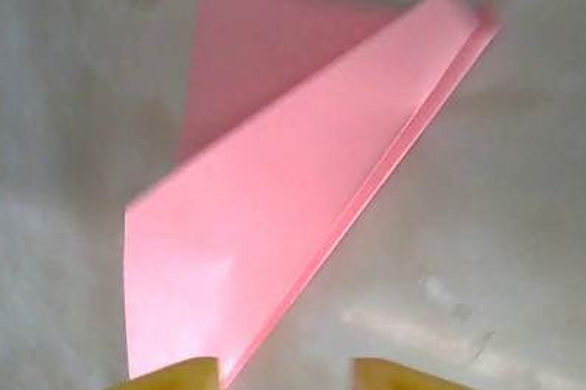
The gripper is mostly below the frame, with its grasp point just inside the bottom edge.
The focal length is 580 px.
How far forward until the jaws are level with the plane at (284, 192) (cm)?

approximately 6.8 centimeters

